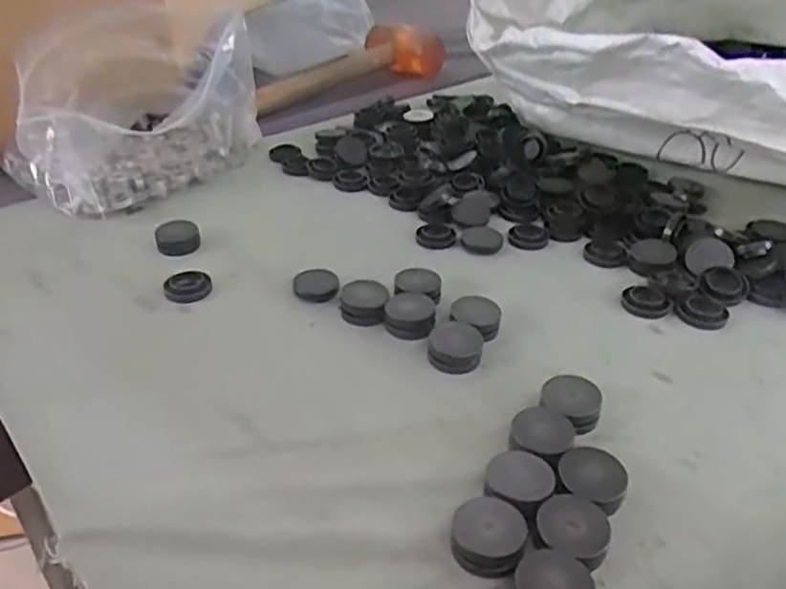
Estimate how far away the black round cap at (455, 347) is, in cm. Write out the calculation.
Edges: (427, 347), (483, 347)
True size ≈ 3.5 cm
Apparent size = 483 - 427 = 56 px
Focal length ≈ 670 px
Distance = focal length * true size / apparent size = 670 * 3.5 / 56 = 41.9 cm
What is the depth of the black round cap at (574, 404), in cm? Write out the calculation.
Edges: (545, 382), (597, 423)
True size ≈ 3.7 cm
Apparent size = sqrt((597 - 545)^2 + (423 - 382)^2) = 66 px
Distance = focal length * true size / apparent size = 670 * 3.7 / 66 = 37.6 cm
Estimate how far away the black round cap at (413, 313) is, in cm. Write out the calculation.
Edges: (384, 317), (435, 317)
True size ≈ 3.4 cm
Apparent size = 435 - 384 = 51 px
Distance = focal length * true size / apparent size = 670 * 3.4 / 51 = 44.7 cm
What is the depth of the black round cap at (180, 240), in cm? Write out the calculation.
Edges: (154, 238), (200, 238)
True size ≈ 3.6 cm
Apparent size = 200 - 154 = 46 px
Distance = focal length * true size / apparent size = 670 * 3.6 / 46 = 52.4 cm
